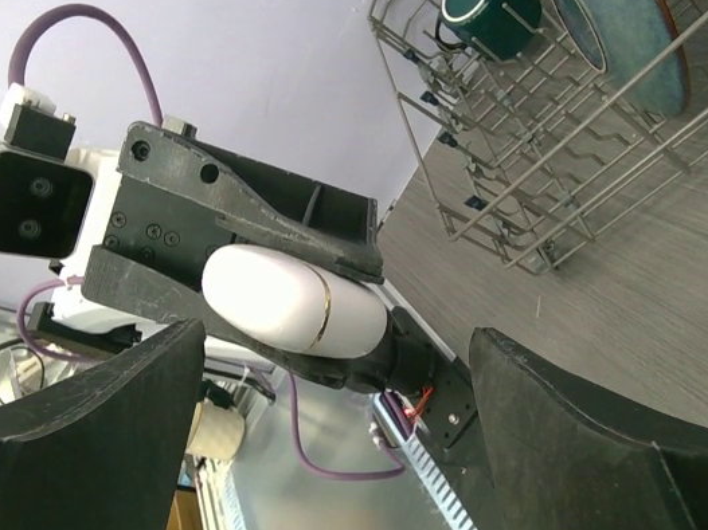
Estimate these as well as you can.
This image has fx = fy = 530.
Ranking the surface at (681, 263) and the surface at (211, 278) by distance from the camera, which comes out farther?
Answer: surface at (681, 263)
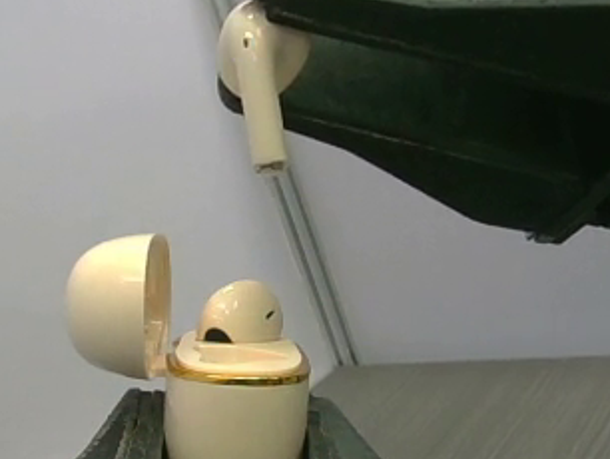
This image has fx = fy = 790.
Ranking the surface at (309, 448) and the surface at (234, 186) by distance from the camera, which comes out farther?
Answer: surface at (234, 186)
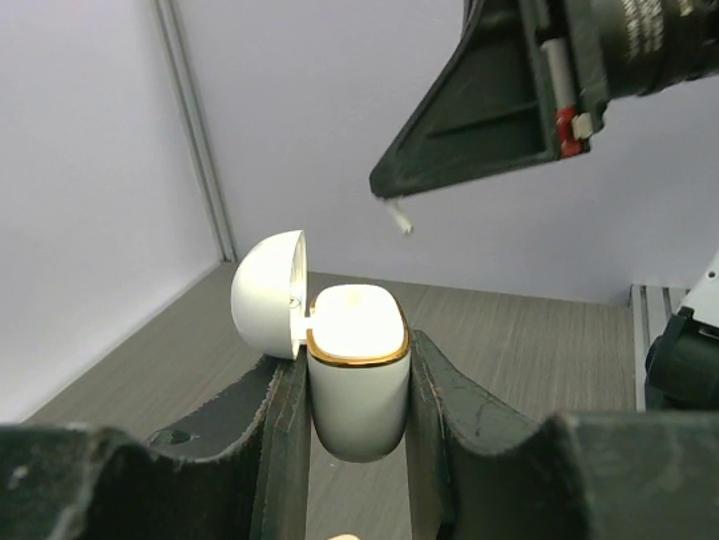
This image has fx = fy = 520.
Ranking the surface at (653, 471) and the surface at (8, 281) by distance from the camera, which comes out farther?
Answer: surface at (8, 281)
